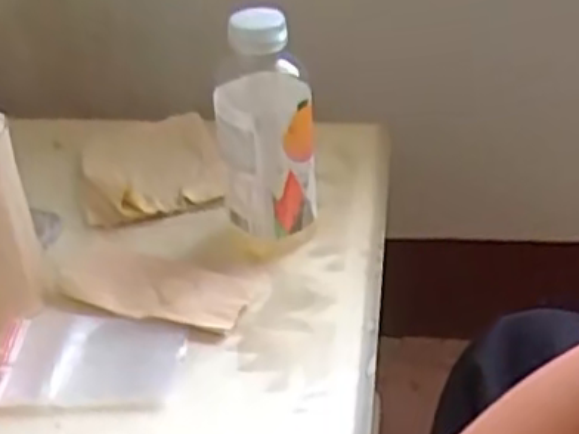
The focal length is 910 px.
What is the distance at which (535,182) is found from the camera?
36.17 inches

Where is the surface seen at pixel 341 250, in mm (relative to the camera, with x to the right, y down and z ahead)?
(38, 24, 661)

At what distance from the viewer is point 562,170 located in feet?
2.967

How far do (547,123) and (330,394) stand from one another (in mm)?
394

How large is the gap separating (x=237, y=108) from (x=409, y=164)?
330 mm

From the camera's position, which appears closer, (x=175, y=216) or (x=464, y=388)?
(x=464, y=388)

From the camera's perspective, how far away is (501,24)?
664mm

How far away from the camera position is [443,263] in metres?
1.062

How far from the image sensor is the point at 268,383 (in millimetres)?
573

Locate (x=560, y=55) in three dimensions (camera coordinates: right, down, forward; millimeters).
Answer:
(220, -131, 743)

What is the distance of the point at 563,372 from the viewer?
1.170 feet

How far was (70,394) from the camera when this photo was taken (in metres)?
0.567

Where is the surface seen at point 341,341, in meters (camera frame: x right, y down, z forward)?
(0.035, 0.082, 0.603)

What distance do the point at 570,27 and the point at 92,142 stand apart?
40.4 centimetres

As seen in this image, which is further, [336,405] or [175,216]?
[175,216]

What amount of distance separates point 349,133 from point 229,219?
0.152 metres

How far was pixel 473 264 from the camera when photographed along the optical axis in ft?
3.478

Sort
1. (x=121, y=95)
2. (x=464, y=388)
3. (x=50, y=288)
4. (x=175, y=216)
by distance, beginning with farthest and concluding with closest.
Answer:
(x=121, y=95), (x=175, y=216), (x=50, y=288), (x=464, y=388)

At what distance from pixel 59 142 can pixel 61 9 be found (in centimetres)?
20.2

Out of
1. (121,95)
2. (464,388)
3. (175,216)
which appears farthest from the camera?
(121,95)

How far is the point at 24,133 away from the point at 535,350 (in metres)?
0.488

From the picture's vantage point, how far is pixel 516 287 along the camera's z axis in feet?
3.544
